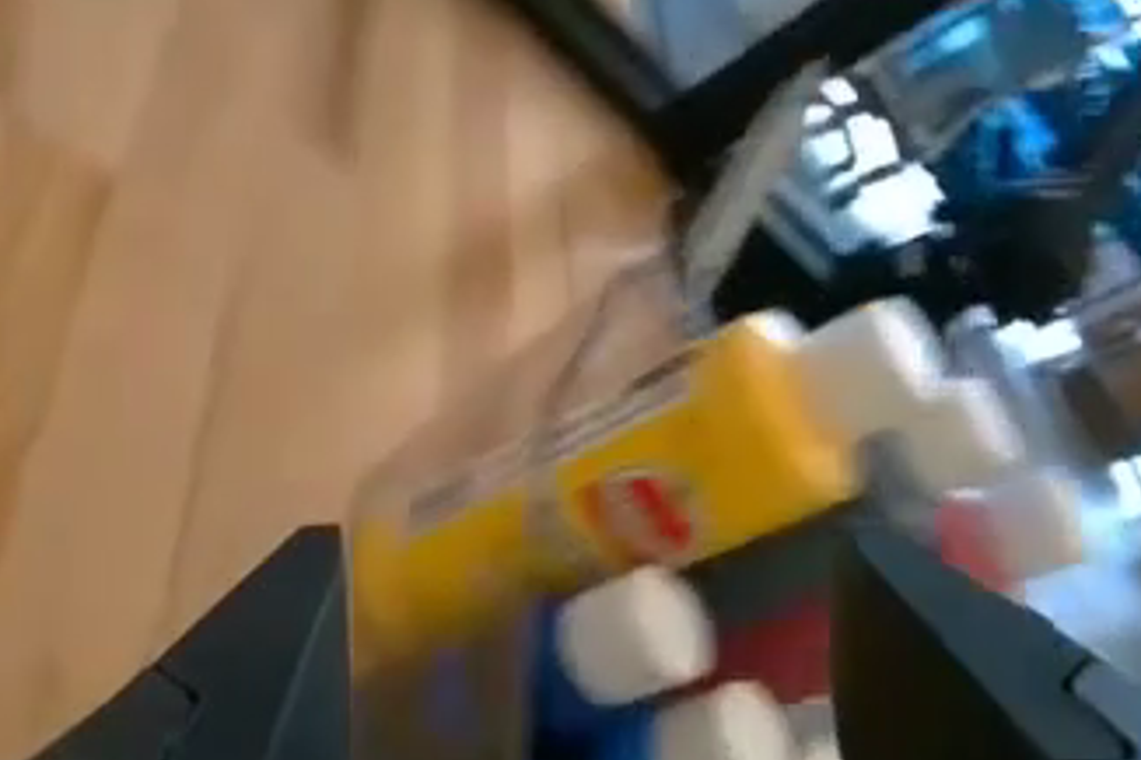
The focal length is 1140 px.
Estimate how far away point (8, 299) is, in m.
0.293
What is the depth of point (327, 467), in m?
0.355
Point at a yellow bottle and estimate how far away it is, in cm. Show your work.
Pixel: (687, 467)
Endpoints: (607, 400), (675, 566)
Size in pixels = √((675 − 607)² + (566 − 400)²) = 179 px
Physical size ≈ 4.4 cm
Depth = focal length × physical size / size in pixels = 1140 × 4.4 / 179 = 28.0 cm
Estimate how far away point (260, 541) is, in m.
0.321
